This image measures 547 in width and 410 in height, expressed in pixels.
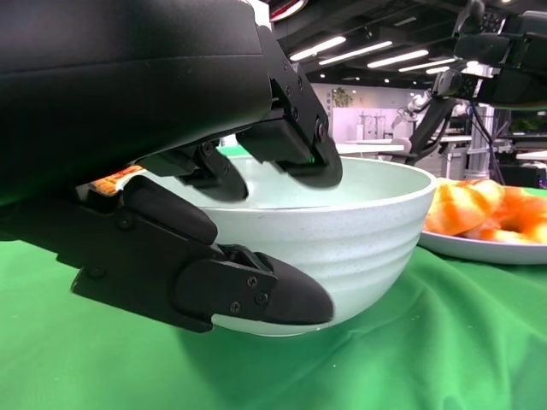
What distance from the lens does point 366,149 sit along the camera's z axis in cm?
137.6

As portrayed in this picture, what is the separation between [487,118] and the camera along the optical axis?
2425mm

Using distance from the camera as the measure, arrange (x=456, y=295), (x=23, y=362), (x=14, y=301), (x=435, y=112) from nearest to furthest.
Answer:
(x=23, y=362), (x=456, y=295), (x=14, y=301), (x=435, y=112)

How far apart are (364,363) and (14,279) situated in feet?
1.06

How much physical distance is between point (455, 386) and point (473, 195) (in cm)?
21.8

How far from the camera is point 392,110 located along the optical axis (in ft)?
19.94

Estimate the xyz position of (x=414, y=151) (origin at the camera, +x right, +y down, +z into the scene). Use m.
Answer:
(0.772, -0.310, 1.892)

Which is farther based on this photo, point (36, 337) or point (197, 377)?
point (36, 337)

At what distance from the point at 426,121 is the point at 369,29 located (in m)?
4.55

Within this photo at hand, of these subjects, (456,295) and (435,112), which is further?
(435,112)

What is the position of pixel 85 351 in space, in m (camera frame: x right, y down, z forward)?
(-0.119, 0.090, 0.203)

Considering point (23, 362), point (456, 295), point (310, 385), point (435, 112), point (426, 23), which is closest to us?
point (310, 385)

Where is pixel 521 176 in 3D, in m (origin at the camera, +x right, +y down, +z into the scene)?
(1.926, -0.236, 2.618)

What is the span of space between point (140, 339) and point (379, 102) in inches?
254.74

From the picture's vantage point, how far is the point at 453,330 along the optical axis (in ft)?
0.65

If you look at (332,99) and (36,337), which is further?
(332,99)

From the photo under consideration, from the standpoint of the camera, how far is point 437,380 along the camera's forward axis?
0.16 meters

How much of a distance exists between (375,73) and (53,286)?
644.8cm

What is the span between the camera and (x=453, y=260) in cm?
31.2

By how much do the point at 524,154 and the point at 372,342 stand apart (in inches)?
125.78

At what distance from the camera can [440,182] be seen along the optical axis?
38.3cm

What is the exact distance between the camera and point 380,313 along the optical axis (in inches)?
8.98

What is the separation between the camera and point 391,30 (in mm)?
5733
